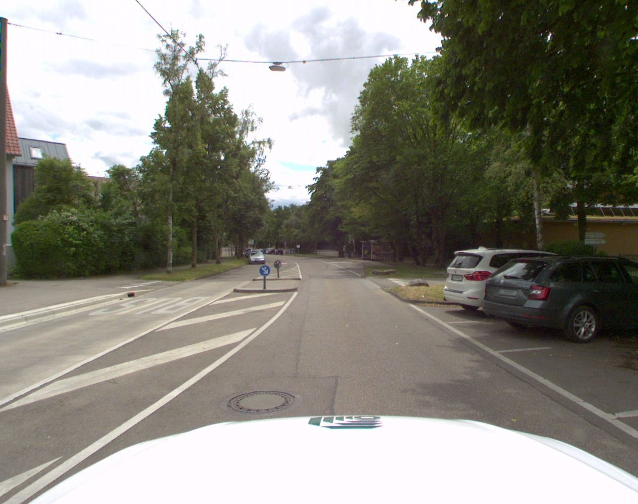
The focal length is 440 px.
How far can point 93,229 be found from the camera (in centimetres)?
2158

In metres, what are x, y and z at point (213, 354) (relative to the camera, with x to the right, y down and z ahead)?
(-1.56, 1.51, 6.67)

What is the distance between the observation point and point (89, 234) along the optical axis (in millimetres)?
21320

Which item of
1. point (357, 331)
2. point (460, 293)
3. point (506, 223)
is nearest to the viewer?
point (357, 331)

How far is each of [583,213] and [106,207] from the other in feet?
92.2

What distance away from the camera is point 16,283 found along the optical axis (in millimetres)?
17016

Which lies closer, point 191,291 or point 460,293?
point 460,293

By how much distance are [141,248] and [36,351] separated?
2309cm

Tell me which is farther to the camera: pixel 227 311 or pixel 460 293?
pixel 227 311

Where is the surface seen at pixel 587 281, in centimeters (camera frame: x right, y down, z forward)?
(465, 49, 740)

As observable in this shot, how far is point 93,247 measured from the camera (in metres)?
21.7

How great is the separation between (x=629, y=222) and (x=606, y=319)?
99.6 feet

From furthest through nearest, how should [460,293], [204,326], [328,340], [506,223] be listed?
[506,223] → [460,293] → [204,326] → [328,340]

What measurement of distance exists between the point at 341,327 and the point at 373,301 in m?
4.40

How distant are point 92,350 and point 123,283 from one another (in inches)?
535

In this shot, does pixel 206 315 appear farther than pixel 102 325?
Yes

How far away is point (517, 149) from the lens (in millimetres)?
16231

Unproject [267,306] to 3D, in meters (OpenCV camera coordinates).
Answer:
(-1.40, 1.46, 12.24)

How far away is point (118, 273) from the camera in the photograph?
83.8 feet

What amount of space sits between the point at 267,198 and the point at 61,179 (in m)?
37.8

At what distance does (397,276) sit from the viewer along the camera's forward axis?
76.6ft

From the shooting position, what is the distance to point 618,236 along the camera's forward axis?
31.7 metres

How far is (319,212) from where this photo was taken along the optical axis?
7411cm
